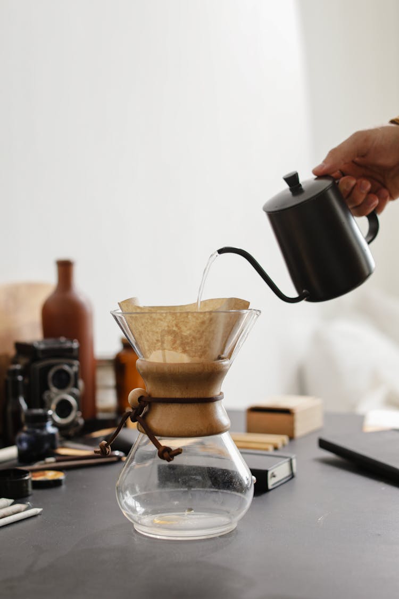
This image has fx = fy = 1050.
(1) Kindly provide the distance between the black gooseneck kettle at pixel (316, 240) and the leather cord tie at pixel (139, 419). (in feet) Roughly is fine.
Solution: Around 1 ft
(2) Figure out whether the leather cord tie or the vintage twin lens reflex camera is nearer the camera.
Solution: The leather cord tie
(3) Tell me the distance from the viewpoint to the brown paper coffee filter. (in feet) Roughly is fine.
Solution: Around 3 ft
(4) What's the depth of the black gooseneck kettle in this frame? (in feet) Roughly is fine.
Solution: Around 4 ft
(5) Tell me the distance from the camera to the terracotta bottle at pixel (73, 326). (in feet) Roughly is fine.
Solution: Around 5 ft
(6) Is point (91, 282) nearer to the point the photo was taken from than point (279, 424)? (yes/no)
Solution: No
(7) Find the distance between the terracotta bottle at pixel (73, 326) and the brown paper coffee filter at pixel (186, 329). (in feet) Roughly is fine.
Solution: Around 2 ft
